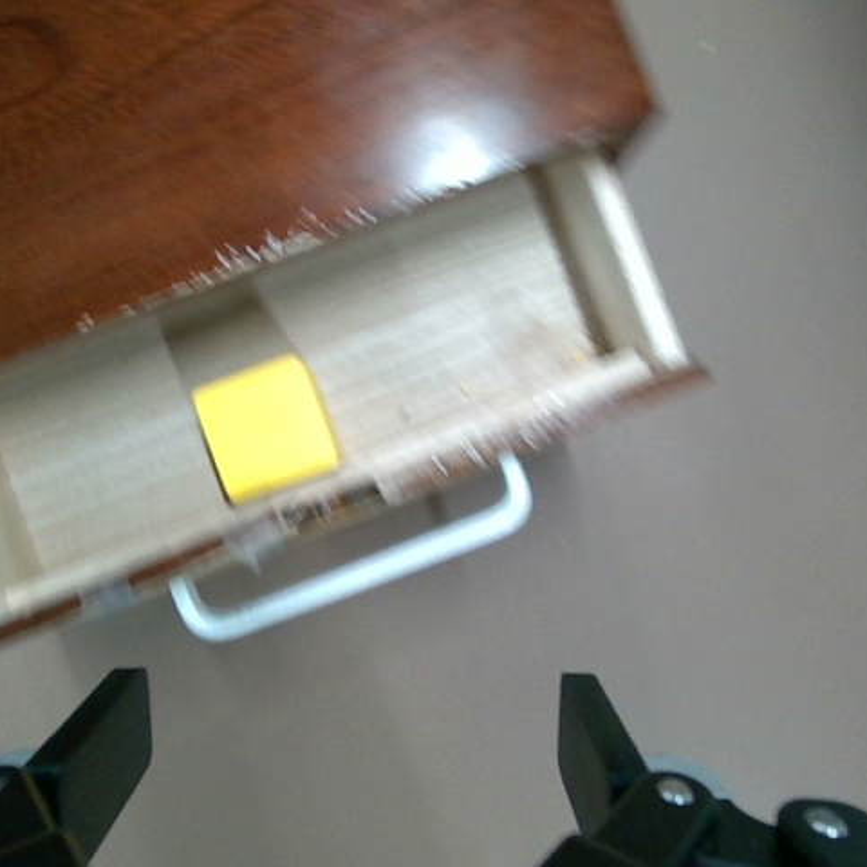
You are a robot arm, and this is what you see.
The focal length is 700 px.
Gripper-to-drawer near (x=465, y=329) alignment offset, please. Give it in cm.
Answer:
4.2 cm to the right and 9.1 cm up, then it's aligned.
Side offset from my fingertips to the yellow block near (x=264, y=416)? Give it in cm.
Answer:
About 4.9 cm to the left.
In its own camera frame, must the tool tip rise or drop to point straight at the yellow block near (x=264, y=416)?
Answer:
Up, toward the yellow block near (x=264, y=416).
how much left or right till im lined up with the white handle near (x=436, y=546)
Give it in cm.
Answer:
It's 2.5 cm to the right.
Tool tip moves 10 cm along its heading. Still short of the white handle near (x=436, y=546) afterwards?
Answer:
Yes
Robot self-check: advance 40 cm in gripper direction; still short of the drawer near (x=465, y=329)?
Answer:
No
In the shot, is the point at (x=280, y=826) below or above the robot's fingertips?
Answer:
The point at (x=280, y=826) appears below the robot's fingertips in the shot.
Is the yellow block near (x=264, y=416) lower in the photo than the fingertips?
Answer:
No.
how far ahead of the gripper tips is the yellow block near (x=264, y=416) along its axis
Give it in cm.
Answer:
Still 14.5 cm.
